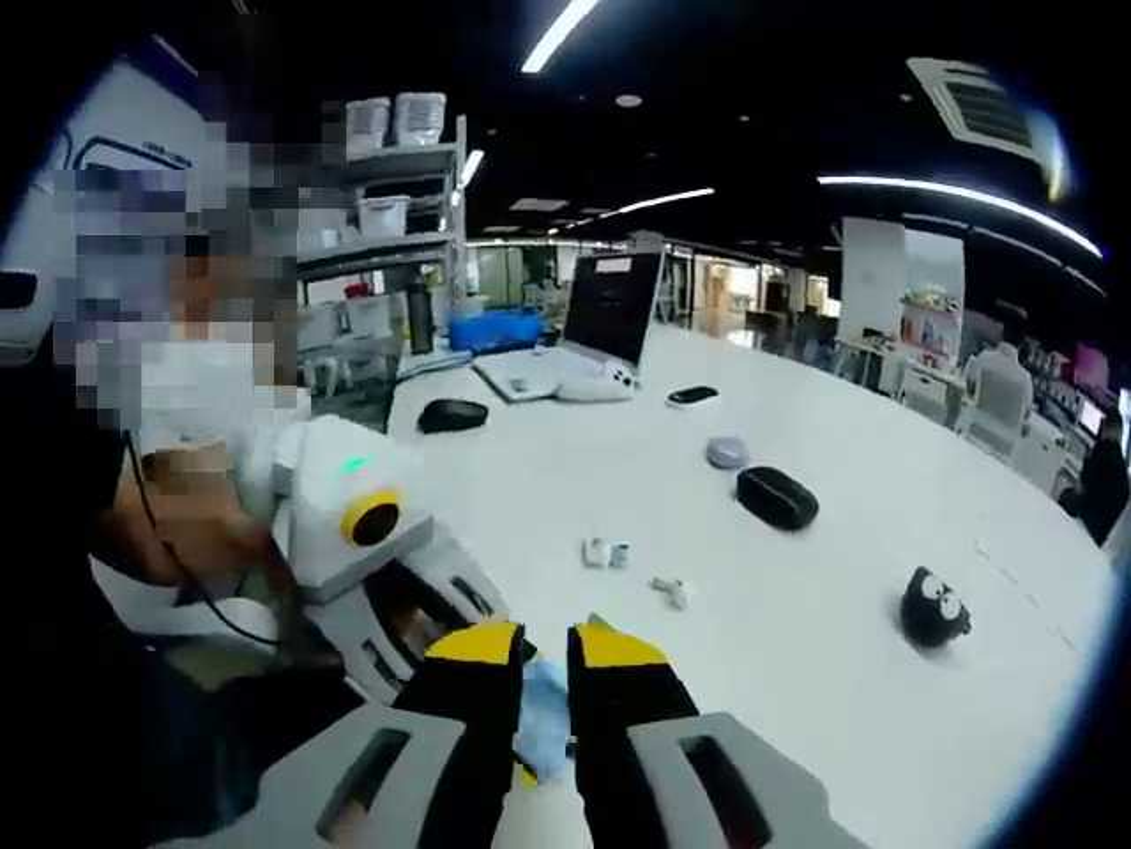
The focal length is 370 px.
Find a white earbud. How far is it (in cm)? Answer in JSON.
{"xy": [668, 588], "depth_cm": 23.6}
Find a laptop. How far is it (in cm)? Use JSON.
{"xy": [601, 336], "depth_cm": 75.7}
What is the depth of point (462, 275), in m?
1.894
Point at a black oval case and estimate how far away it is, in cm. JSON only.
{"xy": [776, 497], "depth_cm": 29.5}
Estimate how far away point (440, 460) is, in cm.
42.0
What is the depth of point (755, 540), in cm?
27.8
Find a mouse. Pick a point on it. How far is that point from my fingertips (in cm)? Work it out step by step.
Where the fingertips would meet: at (582, 599), depth ≈ 12.8 cm
Mouse: at (453, 416), depth ≈ 49.2 cm
Ahead = object depth - fingertip depth = 49.2 - 12.8 = 36.4 cm
Right of the fingertips ≈ -14.4 cm
Down from the fingertips ≈ -9.7 cm
Distance = √(ahead² + right² + down²) = √(36.4² + (-14.4)² + (-9.7)²) = 40.3 cm
